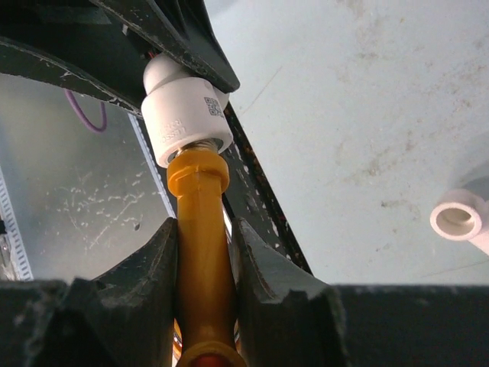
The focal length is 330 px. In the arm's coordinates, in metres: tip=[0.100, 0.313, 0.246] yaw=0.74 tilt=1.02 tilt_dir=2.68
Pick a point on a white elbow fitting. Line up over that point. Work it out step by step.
White elbow fitting: pixel (471, 219)
Spot straight below the gripper: (320, 205)
Offset right in the image ≈ 0.124 m
Offset up in the image ≈ -0.009 m
Image right, in the arm's axes = (cos(yaw), sin(yaw)) = (cos(0.74), sin(0.74)) = (0.738, 0.674)
Image up, in the arm's axes = (-sin(yaw), cos(yaw)) = (-0.674, 0.738)
Move = offset right × image right + offset up × image up = 0.124 × (0.738, 0.674) + (-0.009) × (-0.674, 0.738) = (0.098, 0.077) m
New position = tip + move = (0.100, 0.313) + (0.098, 0.077) = (0.198, 0.390) m
Length of the move = √(0.098² + 0.077²) = 0.125 m
Lined up before the move (within 0.02 m)? 0.125 ≥ 0.02, so no
